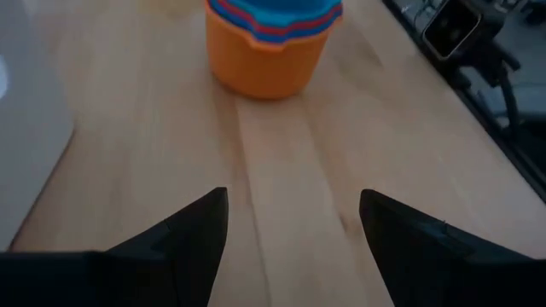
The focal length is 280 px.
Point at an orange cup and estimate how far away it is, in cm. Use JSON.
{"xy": [266, 69], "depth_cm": 16.7}
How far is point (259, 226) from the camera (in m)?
0.139
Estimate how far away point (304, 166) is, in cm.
16.7
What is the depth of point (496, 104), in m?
0.228
